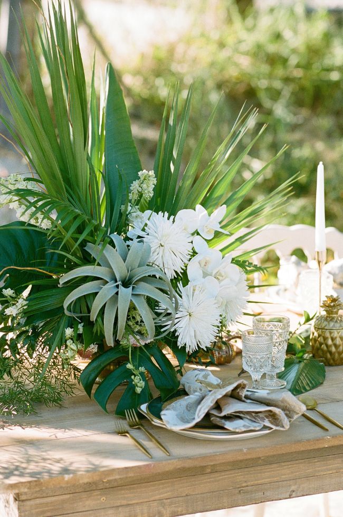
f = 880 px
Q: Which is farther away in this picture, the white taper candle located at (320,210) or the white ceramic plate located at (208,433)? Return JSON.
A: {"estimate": "white taper candle"}
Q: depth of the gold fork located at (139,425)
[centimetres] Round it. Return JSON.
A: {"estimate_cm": 175}
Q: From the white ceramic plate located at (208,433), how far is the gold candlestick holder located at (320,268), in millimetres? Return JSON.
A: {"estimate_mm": 725}
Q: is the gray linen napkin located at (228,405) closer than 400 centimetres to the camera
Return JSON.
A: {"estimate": true}
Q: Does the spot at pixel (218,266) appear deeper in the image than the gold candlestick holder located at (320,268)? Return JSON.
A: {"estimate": false}
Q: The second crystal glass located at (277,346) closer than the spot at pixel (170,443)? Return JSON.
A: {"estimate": false}
